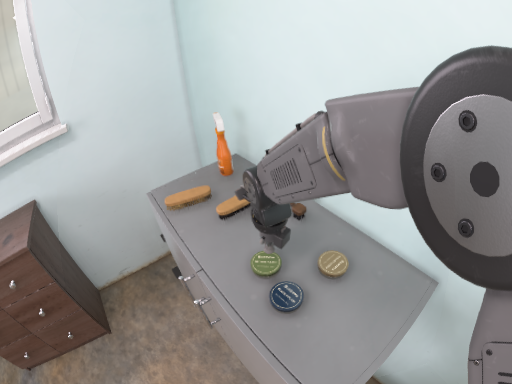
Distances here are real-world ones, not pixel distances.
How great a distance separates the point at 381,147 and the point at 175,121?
1324mm

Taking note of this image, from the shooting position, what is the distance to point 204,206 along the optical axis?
809 millimetres

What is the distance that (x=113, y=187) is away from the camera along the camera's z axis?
4.048 feet

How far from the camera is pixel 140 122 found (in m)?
1.180

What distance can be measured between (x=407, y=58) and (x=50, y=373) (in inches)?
82.57

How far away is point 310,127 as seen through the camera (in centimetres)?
20.4

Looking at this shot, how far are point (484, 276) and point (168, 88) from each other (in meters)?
1.371

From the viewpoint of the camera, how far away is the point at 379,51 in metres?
0.407

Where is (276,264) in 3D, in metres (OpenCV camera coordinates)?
(0.048, 0.170, 0.576)

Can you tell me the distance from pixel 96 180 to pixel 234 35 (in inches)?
38.95

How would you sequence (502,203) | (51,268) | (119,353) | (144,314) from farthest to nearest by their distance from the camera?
1. (144,314)
2. (119,353)
3. (51,268)
4. (502,203)

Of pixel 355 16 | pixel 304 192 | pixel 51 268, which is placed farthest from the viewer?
pixel 51 268

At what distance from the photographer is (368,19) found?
38.7 cm

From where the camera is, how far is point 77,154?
3.384 ft

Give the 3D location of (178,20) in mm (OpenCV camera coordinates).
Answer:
(-380, -840, 1004)

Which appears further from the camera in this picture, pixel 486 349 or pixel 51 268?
pixel 51 268

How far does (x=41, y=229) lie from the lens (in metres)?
0.922

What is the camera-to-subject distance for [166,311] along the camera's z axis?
4.319 ft

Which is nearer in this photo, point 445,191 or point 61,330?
point 445,191

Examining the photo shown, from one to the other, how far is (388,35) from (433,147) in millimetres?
440

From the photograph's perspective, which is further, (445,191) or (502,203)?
(445,191)

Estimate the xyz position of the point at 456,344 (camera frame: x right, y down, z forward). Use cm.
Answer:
(57.7, 43.9, 47.1)

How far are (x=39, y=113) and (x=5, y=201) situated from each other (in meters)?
0.485
